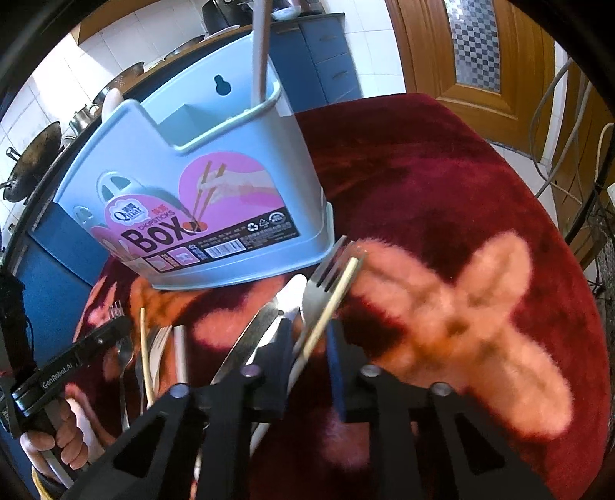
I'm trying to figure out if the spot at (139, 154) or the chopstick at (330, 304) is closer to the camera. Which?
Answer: spot at (139, 154)
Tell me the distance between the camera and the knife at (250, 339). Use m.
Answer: 0.131
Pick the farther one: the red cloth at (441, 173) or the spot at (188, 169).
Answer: red cloth at (441, 173)
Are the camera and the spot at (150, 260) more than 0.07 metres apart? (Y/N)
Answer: Y.
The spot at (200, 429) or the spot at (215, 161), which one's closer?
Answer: spot at (200, 429)
